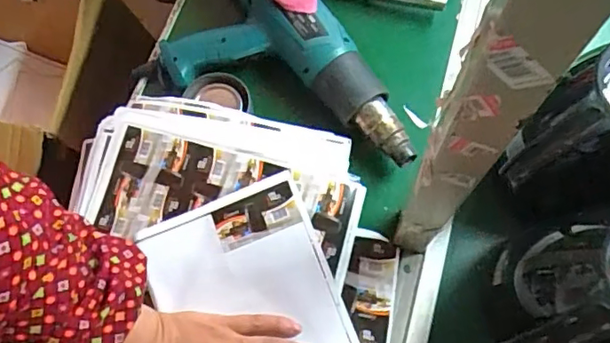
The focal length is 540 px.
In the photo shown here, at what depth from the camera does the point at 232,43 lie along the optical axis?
586 mm

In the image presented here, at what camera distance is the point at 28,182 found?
380 millimetres

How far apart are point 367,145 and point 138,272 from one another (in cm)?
24.9

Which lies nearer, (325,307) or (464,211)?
(325,307)

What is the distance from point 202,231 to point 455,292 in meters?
0.253

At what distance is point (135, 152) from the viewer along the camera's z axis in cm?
54.8

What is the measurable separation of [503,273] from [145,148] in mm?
357

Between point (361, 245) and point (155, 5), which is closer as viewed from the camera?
point (361, 245)

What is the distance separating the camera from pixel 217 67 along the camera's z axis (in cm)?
60.3

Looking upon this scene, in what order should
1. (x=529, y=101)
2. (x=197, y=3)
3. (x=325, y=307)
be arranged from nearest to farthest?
1. (x=529, y=101)
2. (x=325, y=307)
3. (x=197, y=3)

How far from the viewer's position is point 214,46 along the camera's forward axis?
0.589 meters

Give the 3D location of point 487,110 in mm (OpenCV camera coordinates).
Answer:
(79, -27, 235)

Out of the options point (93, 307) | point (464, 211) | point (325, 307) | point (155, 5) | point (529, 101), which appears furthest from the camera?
point (155, 5)

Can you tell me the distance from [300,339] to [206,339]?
0.084 meters

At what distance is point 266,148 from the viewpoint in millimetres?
542

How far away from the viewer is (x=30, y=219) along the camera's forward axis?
1.164ft

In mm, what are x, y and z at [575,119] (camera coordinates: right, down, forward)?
(191, -37, 383)

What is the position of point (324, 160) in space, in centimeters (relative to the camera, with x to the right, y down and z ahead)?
(1.9, -1.2, 54.1)

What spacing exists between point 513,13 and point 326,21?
392 mm

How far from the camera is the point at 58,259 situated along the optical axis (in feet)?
1.232

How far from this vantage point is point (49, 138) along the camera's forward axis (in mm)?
807

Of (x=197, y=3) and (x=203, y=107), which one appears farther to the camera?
(x=197, y=3)

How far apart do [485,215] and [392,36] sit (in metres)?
0.241
